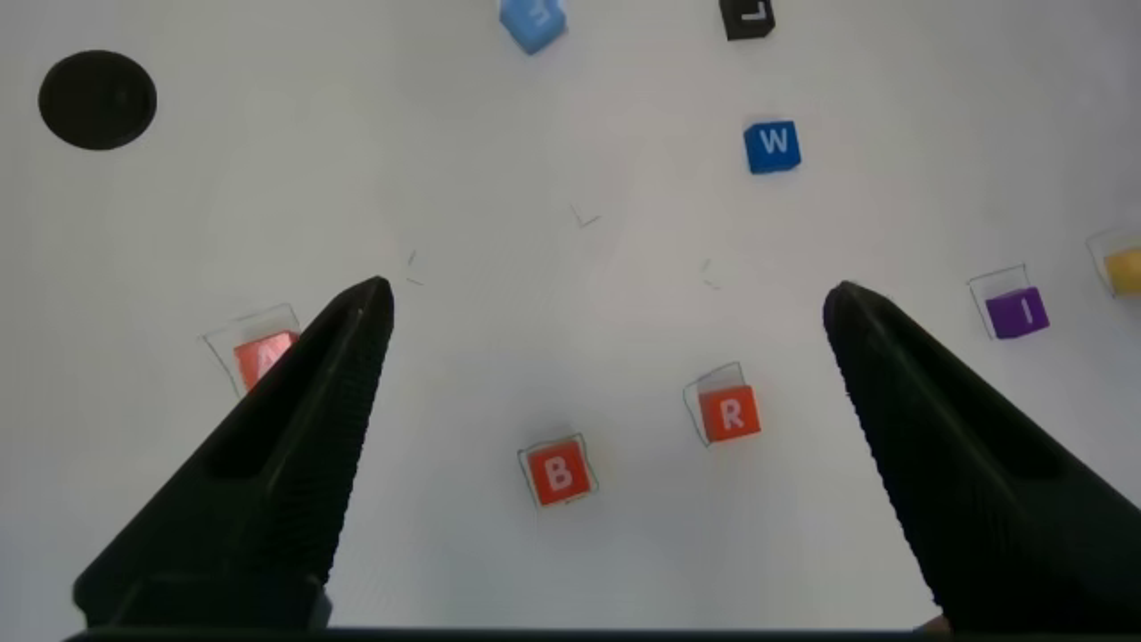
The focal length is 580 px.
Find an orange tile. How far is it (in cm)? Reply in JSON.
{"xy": [557, 462], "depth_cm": 32.8}
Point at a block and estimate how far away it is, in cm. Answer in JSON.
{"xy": [544, 29], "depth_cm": 35.5}
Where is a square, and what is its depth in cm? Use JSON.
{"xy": [731, 419], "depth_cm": 34.9}
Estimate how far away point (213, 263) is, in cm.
32.3
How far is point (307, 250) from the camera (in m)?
0.332
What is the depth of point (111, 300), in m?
0.312
